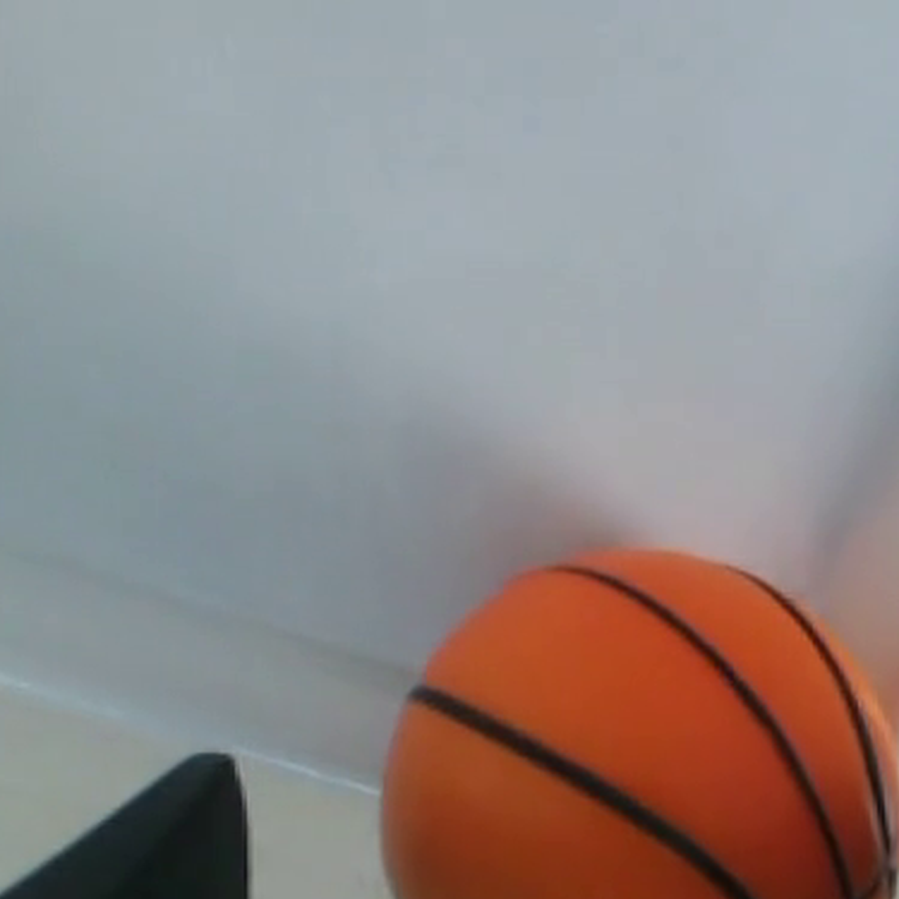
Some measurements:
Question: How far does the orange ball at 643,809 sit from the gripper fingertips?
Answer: Approximately 10 millimeters.

